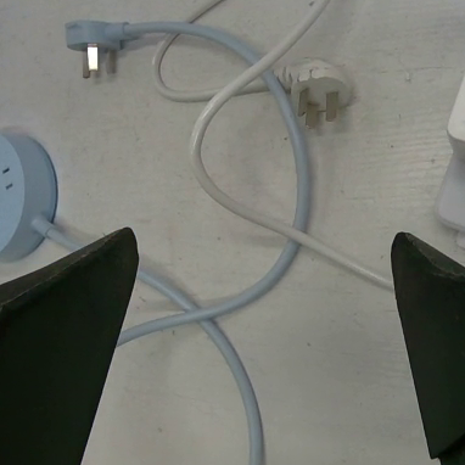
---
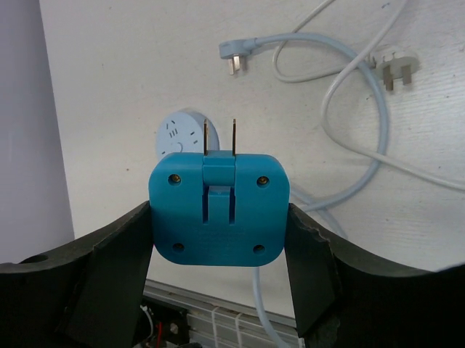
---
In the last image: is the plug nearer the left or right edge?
right
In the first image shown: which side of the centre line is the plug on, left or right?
right
